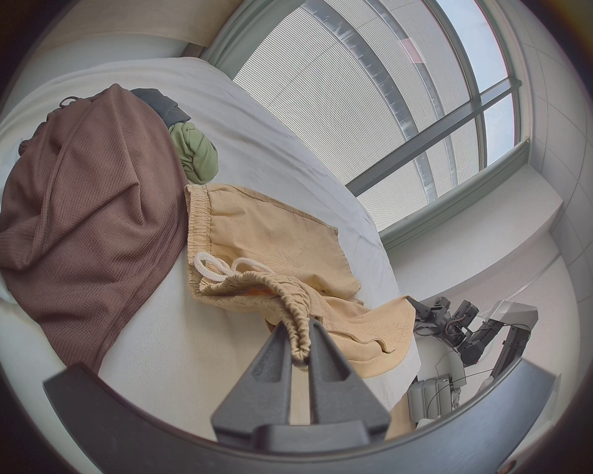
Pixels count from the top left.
The spot at (398, 238) is at a depth of 178.4 centimeters.
The range from the camera to the spot at (315, 268) is 36.0 centimeters.
The distance from the spot at (395, 128) to the spot at (311, 133) is 73.8 centimeters.
The actual distance between the spot at (315, 268) and the spot at (398, 238) is close to 188.0 centimeters.
The actual distance between the spot at (365, 223) and the spot at (360, 222) is close to 16.3 centimeters.
